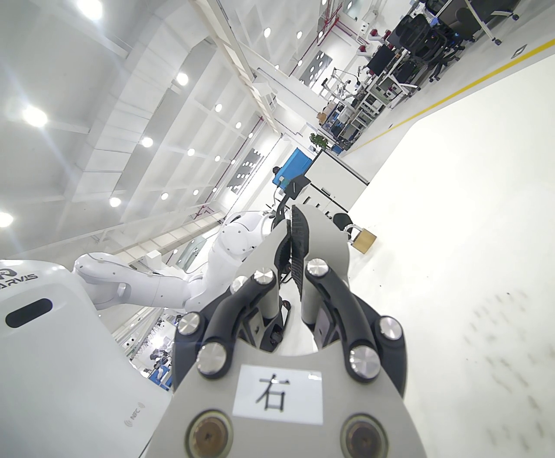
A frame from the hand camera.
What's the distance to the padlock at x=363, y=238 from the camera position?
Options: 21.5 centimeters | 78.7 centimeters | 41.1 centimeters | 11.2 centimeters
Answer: 41.1 centimeters
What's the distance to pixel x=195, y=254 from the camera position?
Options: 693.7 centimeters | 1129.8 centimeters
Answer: 693.7 centimeters
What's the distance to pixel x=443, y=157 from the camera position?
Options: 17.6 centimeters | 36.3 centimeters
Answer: 36.3 centimeters
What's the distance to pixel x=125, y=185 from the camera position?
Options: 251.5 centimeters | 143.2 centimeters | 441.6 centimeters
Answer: 441.6 centimeters
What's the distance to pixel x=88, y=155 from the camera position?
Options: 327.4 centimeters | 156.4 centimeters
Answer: 327.4 centimeters
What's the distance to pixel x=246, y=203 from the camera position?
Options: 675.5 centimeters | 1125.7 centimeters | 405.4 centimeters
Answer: 675.5 centimeters
